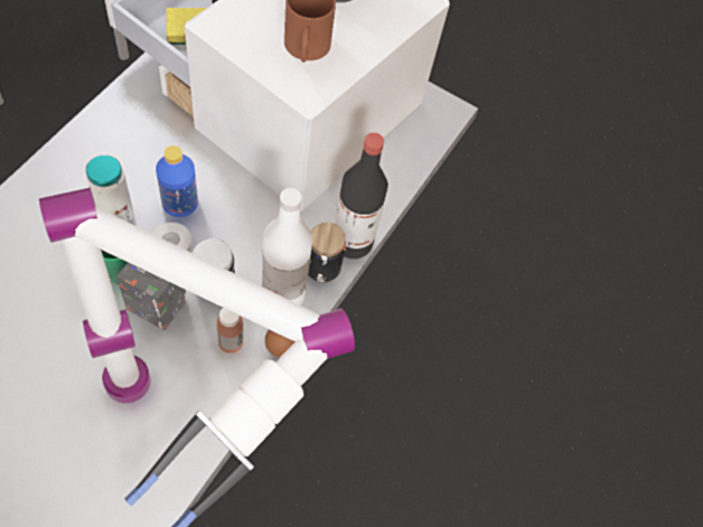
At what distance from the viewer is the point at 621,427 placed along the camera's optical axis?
2.009 meters

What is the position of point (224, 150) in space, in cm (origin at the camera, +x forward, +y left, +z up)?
(153.4, 24.2, 21.5)

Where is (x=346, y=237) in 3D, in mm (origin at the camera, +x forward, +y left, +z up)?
(1397, 9, 45)

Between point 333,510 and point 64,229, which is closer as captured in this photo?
point 64,229

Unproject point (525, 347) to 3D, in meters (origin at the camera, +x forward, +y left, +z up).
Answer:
(2.087, -0.450, -0.217)

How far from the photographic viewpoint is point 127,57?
2397mm

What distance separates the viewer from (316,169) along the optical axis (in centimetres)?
141.3

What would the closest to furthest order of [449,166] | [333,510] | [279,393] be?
[279,393], [333,510], [449,166]

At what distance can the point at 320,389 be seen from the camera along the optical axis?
1972 millimetres

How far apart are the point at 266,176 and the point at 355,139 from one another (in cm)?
17.6

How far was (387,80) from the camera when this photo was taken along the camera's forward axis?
1.412 metres

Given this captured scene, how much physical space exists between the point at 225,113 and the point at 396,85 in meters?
0.313

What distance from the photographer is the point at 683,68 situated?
2.631 m

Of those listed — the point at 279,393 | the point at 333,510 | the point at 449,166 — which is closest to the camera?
the point at 279,393

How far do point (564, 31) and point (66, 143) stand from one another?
1.769 meters

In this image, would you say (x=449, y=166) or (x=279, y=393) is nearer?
(x=279, y=393)

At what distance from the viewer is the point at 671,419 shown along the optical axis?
2.035 m

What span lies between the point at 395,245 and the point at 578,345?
0.546 m

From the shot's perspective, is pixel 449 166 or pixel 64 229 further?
pixel 449 166

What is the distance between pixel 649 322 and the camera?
7.092ft

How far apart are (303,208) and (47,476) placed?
24.58 inches

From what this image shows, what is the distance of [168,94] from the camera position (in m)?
1.567

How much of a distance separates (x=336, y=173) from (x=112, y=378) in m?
0.553
